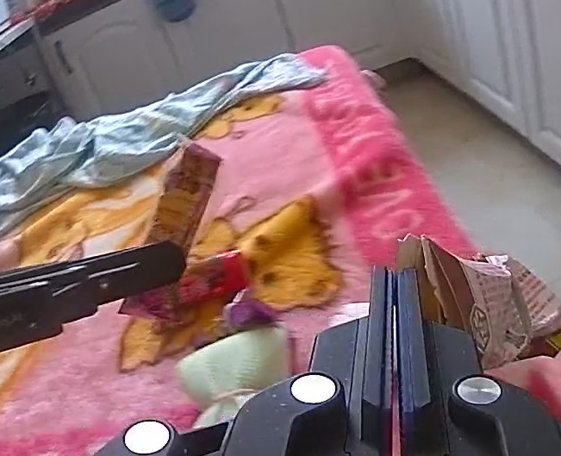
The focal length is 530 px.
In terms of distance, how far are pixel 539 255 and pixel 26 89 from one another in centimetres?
177.6

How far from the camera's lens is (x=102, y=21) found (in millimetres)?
1696

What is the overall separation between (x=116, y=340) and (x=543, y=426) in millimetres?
437

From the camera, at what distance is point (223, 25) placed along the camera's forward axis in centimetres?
175.5

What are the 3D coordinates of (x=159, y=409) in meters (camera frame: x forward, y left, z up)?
(0.377, 0.095, -0.136)

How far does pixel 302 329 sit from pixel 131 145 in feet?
1.623

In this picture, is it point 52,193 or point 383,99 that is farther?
point 383,99

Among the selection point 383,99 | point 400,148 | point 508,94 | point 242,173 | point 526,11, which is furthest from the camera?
point 383,99

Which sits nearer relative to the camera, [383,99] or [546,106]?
[546,106]

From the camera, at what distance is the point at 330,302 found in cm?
40.6

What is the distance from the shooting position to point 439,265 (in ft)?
0.461

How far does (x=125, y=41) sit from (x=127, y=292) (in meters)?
1.743

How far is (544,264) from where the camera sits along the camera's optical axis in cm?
105.1

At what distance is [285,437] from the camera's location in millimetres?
73

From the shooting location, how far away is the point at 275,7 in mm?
1752

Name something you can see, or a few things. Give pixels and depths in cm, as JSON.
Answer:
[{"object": "blue-green cloth", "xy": [112, 138], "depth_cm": 78.4}]

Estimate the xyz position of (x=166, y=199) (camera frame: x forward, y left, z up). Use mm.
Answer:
(236, 52, 12)

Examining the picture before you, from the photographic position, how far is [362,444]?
77 mm
